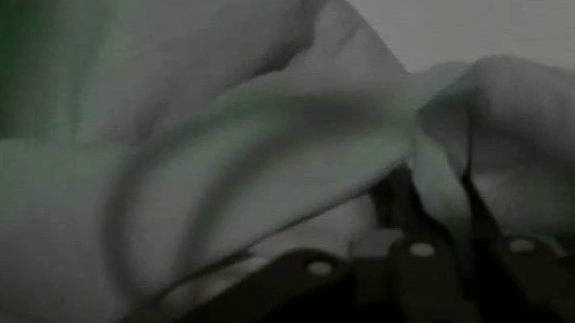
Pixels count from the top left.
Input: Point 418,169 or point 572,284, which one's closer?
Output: Point 572,284, I think.
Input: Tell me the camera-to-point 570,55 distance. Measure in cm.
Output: Looks like 25.8 cm.
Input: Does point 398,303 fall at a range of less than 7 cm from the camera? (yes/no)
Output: No
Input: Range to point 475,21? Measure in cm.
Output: I'd estimate 26.3 cm.
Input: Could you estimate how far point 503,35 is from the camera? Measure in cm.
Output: It's roughly 26.2 cm from the lens.
